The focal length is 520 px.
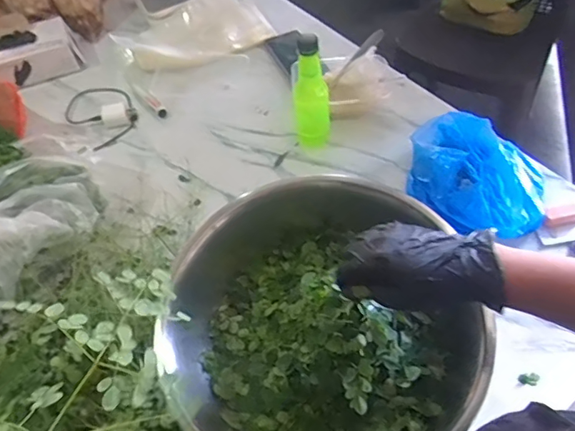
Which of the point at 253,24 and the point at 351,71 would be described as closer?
the point at 351,71

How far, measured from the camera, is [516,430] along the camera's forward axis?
28.9cm

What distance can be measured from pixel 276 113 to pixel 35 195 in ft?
1.401

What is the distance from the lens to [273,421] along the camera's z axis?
0.573 metres

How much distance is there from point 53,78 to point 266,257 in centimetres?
65.7

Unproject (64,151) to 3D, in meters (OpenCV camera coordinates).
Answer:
(-0.352, -0.101, 0.817)

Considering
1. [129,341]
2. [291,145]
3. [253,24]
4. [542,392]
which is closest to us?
[129,341]

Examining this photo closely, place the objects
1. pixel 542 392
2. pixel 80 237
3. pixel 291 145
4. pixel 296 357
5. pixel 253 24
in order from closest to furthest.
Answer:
pixel 296 357
pixel 542 392
pixel 80 237
pixel 291 145
pixel 253 24

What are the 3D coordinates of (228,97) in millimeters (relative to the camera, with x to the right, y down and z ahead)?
(-109, -221, 966)

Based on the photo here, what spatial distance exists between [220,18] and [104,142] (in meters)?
0.368

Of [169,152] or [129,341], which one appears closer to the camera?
[129,341]

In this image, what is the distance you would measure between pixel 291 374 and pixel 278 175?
1.229 feet

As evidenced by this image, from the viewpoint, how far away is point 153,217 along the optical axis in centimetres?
82.0

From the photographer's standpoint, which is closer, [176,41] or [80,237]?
[80,237]

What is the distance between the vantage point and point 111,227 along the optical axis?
81.4 cm

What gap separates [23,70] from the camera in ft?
3.299

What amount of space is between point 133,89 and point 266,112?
26.7cm

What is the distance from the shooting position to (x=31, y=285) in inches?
29.04

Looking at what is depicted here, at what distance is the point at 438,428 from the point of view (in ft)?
1.754

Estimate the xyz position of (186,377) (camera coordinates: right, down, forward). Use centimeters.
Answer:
(-11.0, 17.5, 56.0)

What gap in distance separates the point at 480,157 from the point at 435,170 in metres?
0.070

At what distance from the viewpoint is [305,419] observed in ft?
1.841

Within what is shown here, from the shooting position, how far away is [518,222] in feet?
2.317
